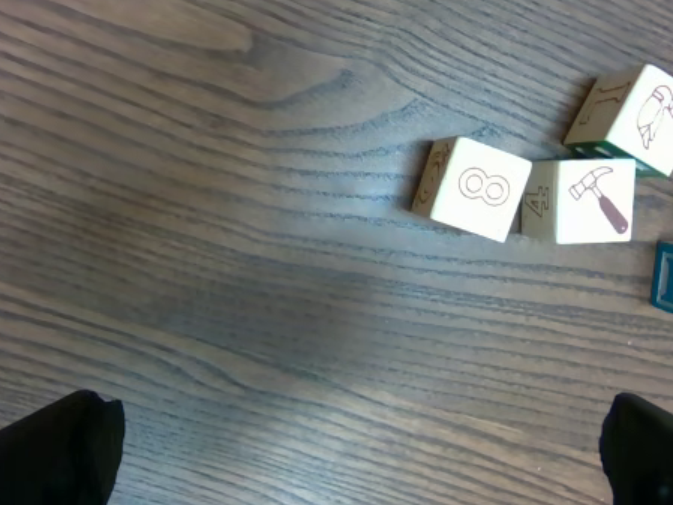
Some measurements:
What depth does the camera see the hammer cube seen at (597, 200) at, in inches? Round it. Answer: around 7 in
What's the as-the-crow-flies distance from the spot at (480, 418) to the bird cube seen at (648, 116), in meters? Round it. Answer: around 0.14 m
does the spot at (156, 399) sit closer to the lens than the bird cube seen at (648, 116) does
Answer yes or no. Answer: no
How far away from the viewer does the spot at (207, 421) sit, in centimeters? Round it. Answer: around 20 cm
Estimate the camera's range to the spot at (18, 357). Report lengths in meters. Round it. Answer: around 0.19 m
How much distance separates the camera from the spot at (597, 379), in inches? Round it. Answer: around 9 in
